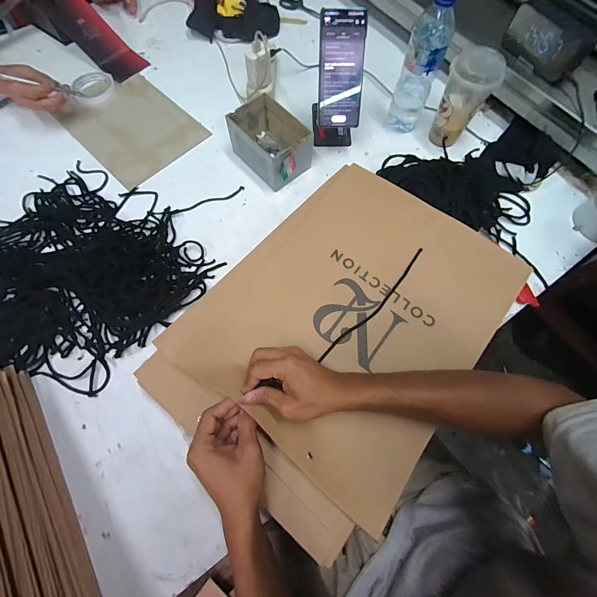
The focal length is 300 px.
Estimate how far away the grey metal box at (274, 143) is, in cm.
57.9
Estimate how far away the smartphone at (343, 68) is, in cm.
51.6
